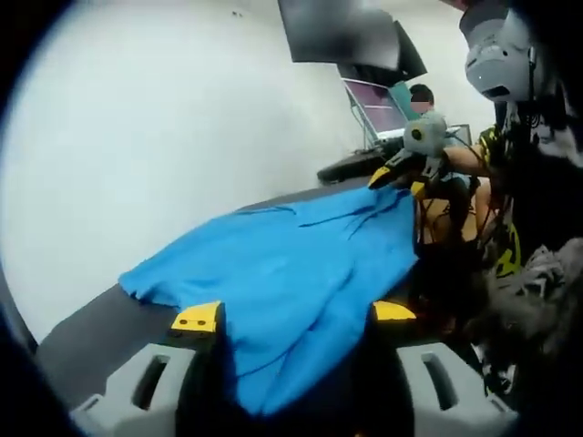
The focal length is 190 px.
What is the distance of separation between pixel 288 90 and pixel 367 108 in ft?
2.98

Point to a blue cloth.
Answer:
(291, 273)

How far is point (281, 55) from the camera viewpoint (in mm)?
1132

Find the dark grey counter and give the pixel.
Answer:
[100, 338]

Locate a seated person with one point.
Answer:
[422, 96]

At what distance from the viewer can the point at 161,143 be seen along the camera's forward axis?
0.57 meters

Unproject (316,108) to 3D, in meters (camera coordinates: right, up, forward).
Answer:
(0.178, 0.939, 1.443)

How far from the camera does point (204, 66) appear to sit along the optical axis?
2.217 feet

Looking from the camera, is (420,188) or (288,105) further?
(288,105)

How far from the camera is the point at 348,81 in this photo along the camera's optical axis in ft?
1.72

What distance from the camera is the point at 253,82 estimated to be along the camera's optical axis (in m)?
0.93

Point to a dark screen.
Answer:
(346,32)

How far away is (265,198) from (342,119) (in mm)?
1419

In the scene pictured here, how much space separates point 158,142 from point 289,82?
1.08m

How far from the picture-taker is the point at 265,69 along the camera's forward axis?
1.01 meters

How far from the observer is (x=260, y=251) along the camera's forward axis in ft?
0.87

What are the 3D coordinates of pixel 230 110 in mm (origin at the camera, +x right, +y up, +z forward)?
(-326, 549, 824)

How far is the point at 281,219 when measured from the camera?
38.4cm

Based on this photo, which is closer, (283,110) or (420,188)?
(420,188)

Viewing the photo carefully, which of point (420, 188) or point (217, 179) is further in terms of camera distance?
point (217, 179)

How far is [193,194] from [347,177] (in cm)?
106.4
